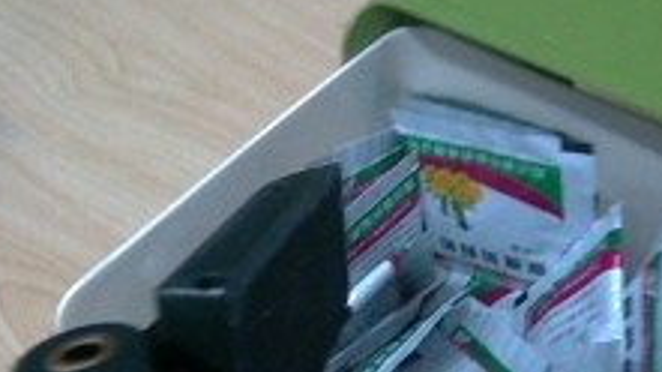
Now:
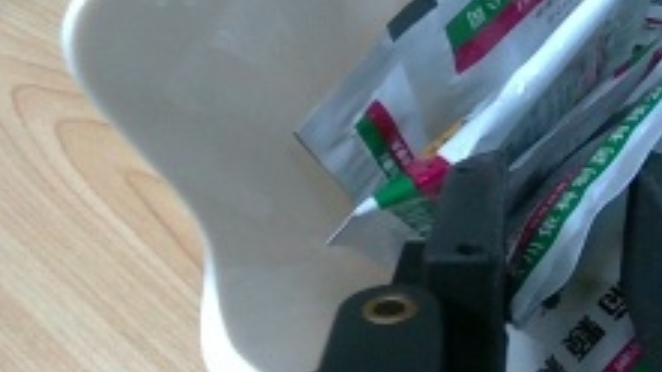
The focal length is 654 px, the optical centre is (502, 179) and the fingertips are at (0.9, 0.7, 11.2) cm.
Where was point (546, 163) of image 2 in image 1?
[352, 360]
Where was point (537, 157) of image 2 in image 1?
[346, 356]
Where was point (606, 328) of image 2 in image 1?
out of view
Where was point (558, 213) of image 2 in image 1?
out of view
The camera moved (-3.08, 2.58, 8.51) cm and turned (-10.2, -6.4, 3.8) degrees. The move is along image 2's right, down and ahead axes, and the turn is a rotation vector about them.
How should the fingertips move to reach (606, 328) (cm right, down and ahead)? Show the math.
In image 1: out of view, so can't triangulate
Estimated depth ≈ 9.8 cm
Right of the camera = (x - centre x) × depth / focal length = (606 - 502) × 9.8 / 654 = 1.6 cm
Down from the camera = (y - centre y) × depth / focal length = (328 - 179) × 9.8 / 654 = 2.2 cm
Offset = (right, down, depth) - fingertips = (1.6, 2.2, 9.8) - (0.9, 0.7, 11.2) = (0.7, 1.5, -1.4) cm
Between the fingers? maybe
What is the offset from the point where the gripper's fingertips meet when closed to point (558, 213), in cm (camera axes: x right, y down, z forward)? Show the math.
In image 1: out of view, so can't triangulate
Estimated depth ≈ 8.9 cm
Right of the camera = (x - centre x) × depth / focal length = (558 - 502) × 8.9 / 654 = 0.8 cm
Down from the camera = (y - centre y) × depth / focal length = (213 - 179) × 8.9 / 654 = 0.5 cm
Offset = (right, down, depth) - fingertips = (0.8, 0.5, 8.9) - (0.9, 0.7, 11.2) = (-0.1, -0.2, -2.3) cm
Between the fingers? yes
